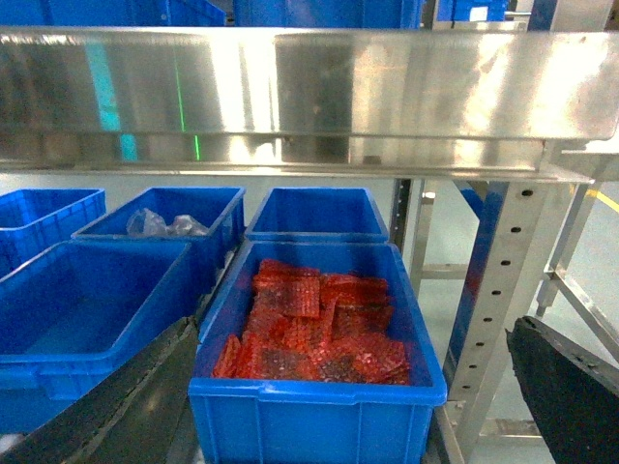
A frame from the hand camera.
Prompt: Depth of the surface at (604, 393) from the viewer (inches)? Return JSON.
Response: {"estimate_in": 2.9}

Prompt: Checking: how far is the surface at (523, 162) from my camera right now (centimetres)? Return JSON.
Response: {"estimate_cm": 30.3}

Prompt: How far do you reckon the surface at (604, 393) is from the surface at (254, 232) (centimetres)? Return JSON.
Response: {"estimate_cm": 88.2}

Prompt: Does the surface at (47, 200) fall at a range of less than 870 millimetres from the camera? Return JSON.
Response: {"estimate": false}

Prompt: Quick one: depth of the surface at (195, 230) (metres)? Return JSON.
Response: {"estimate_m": 1.221}

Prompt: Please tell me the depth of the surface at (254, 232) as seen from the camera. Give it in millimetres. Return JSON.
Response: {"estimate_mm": 930}

